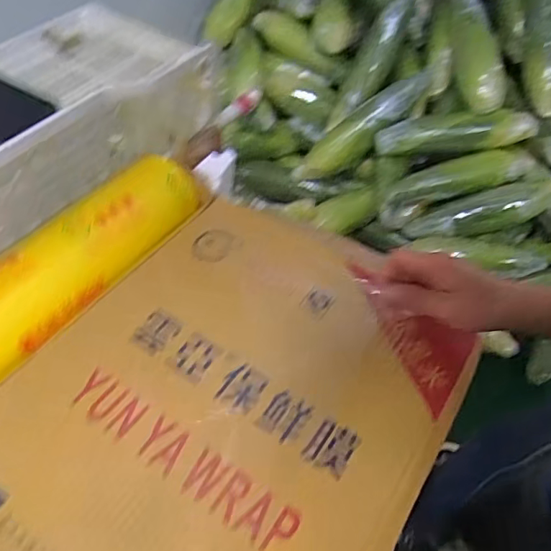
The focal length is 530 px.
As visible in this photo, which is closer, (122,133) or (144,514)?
(144,514)

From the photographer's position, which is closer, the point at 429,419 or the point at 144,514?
the point at 144,514

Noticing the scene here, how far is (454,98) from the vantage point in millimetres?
873

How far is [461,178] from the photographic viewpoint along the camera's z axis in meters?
0.844

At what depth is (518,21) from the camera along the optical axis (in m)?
0.901

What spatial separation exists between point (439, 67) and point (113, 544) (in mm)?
829

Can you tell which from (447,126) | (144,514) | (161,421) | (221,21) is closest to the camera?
(144,514)

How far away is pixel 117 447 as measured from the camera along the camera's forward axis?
0.421 m

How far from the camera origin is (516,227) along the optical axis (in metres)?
0.868

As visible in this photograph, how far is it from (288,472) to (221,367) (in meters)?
0.111

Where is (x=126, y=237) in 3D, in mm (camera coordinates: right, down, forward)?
(-160, -40, 569)

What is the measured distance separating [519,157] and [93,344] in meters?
0.714

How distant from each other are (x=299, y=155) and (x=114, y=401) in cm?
71.9

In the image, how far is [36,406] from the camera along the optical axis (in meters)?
0.439

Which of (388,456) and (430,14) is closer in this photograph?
(388,456)

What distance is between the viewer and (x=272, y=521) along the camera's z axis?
0.391 m

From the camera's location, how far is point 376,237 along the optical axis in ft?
3.096

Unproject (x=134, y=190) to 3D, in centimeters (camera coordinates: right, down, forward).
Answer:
(-15.7, -9.4, 59.3)

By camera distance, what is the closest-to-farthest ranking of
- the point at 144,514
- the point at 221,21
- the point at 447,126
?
the point at 144,514 < the point at 447,126 < the point at 221,21

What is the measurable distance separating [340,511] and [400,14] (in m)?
0.791

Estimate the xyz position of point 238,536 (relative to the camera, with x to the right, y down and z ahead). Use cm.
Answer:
(-2.7, 18.8, 38.4)

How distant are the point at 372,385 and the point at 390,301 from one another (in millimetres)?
77

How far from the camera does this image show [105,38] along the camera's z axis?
0.558 m
